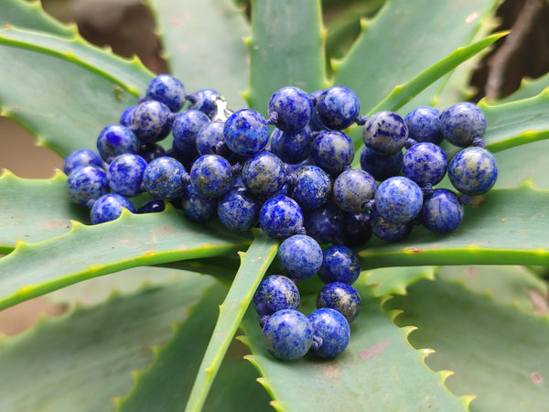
The picture puts the cluster of beads at a depth of 17.9 cm.
Of point (480, 153) and point (170, 315), the one nearer the lens is point (480, 153).
From where the picture was taken, the blue bead @ (329, 332) is about 16.3 cm away.
Relative to the camera, point (394, 259) sits at a depth of 17.5 cm.
From the viewpoint of this photo, point (285, 102) is 17.5 cm away.
